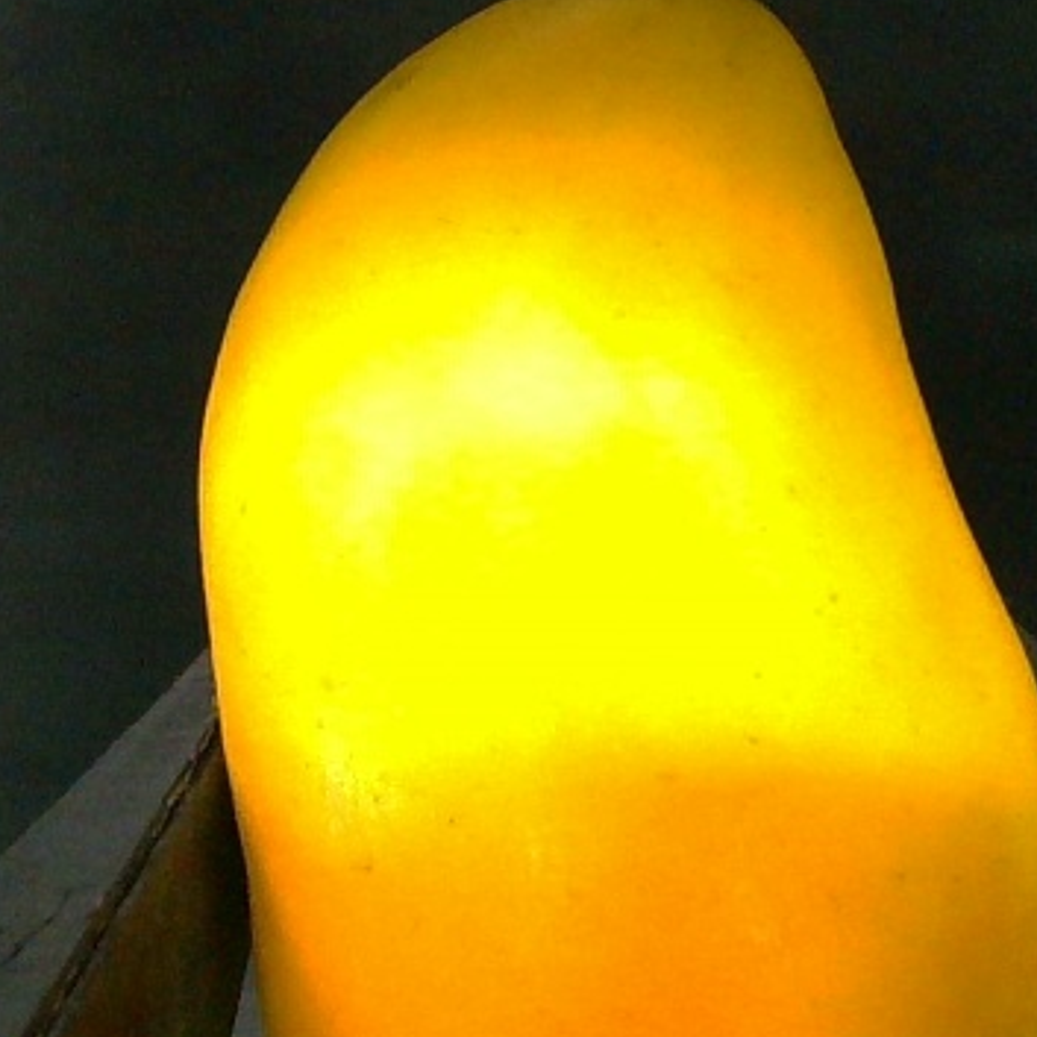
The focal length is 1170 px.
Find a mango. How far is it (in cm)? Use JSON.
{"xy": [627, 550], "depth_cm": 6.9}
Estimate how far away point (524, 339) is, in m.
0.071
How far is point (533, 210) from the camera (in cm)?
7.4
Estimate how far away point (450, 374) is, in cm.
7.1
